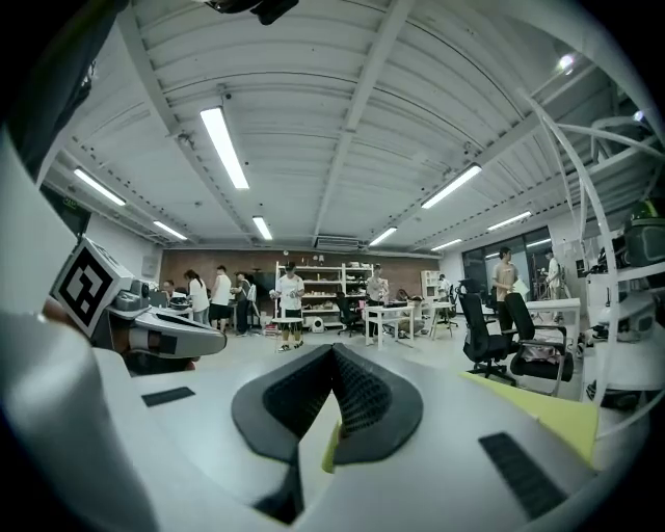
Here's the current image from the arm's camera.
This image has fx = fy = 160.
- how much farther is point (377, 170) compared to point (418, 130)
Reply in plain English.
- by 0.78 m
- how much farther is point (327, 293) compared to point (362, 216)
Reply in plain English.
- by 0.95 m
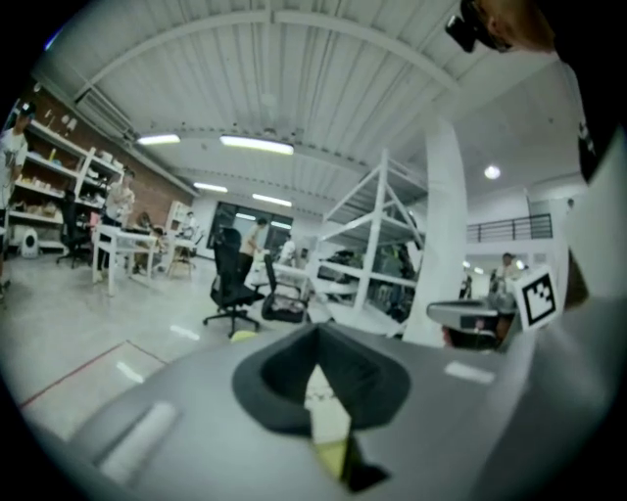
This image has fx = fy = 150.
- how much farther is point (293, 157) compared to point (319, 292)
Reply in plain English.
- by 0.78 m
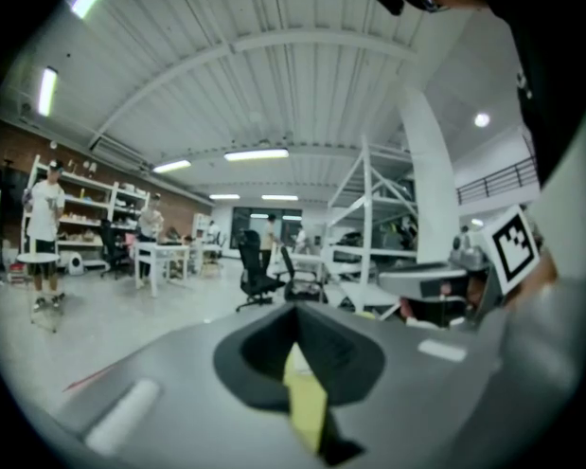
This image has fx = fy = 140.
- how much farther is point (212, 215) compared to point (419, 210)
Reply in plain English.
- by 4.41 m
